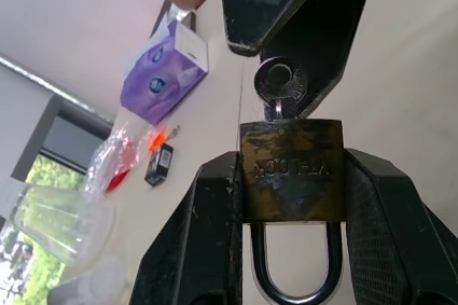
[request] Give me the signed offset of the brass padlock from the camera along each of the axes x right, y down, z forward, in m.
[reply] (0.009, 0.005, 0.095)
